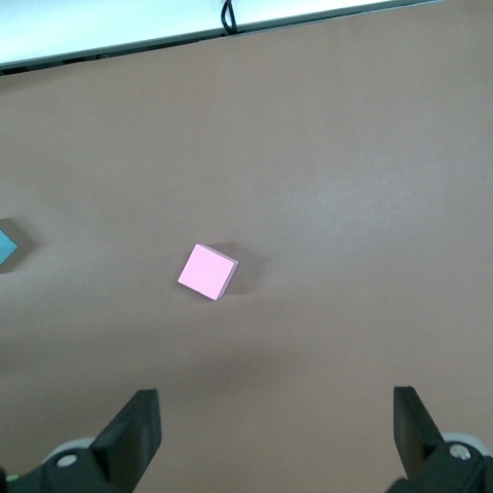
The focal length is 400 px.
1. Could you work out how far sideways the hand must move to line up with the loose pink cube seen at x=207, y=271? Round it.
0.12 meters left.
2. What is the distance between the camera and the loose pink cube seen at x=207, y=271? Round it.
0.56 meters.
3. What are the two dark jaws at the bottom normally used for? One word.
Gripping
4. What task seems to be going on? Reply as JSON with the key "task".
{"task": "picking up a block"}
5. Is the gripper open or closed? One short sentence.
The gripper is open.
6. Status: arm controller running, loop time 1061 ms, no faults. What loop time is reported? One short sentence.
The reported loop time is 1061 ms.
